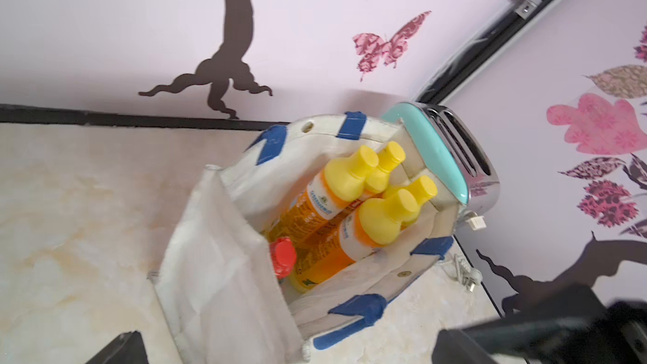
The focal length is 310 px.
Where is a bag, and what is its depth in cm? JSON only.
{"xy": [241, 335], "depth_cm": 27.0}
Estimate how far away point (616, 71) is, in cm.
61.0
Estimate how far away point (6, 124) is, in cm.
41.5
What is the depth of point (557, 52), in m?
0.685
